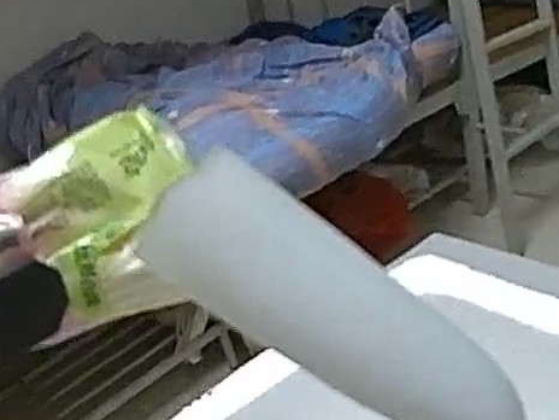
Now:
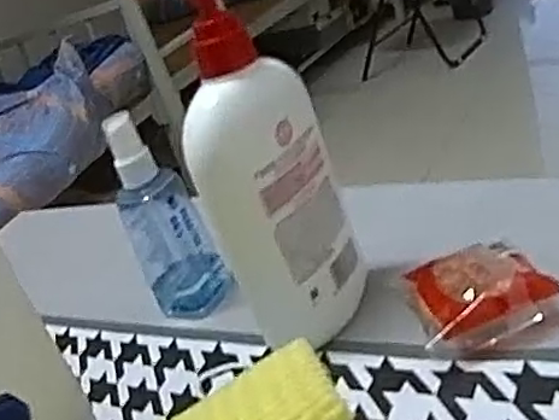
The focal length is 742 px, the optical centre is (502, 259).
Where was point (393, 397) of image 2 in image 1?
out of view
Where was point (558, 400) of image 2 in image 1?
out of view
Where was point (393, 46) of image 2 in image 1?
out of view
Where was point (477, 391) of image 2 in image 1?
out of view
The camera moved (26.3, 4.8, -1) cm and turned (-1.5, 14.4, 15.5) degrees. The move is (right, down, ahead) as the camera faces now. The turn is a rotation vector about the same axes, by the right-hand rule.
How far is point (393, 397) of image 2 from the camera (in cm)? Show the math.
Same point in image 1: out of view, so can't triangulate
Estimated depth ≈ 33.0 cm
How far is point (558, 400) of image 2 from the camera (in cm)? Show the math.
Same point in image 1: out of view, so can't triangulate
Estimated depth ≈ 30.9 cm
